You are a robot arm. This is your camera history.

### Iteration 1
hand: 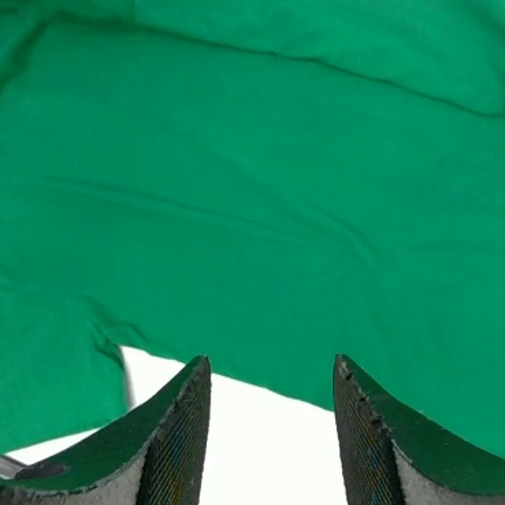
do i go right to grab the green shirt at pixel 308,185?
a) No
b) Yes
b

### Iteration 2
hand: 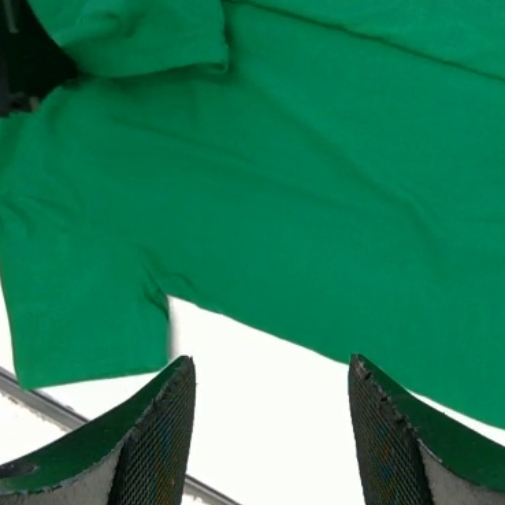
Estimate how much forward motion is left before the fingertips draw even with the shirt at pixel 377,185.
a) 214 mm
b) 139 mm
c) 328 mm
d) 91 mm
a
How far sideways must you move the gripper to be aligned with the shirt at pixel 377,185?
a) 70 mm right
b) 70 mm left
a
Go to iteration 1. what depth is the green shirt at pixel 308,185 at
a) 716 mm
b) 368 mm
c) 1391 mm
b
